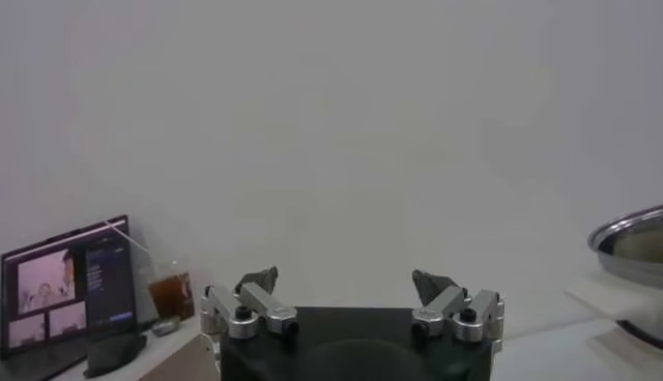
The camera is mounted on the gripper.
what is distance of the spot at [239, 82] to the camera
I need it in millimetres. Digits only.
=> 737
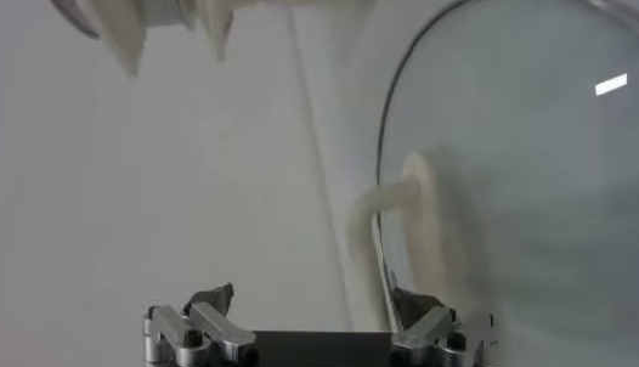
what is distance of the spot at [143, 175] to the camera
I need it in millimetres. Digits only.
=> 557
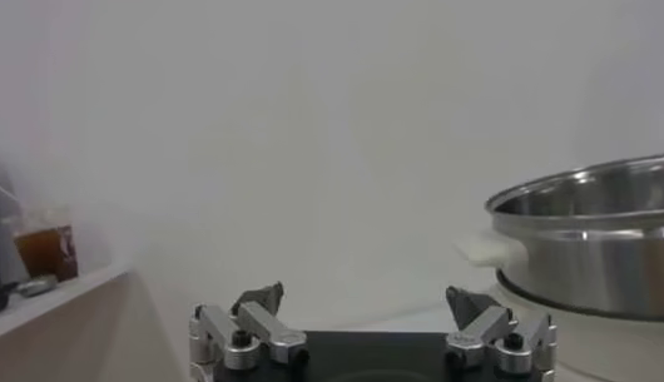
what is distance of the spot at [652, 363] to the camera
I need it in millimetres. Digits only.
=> 282
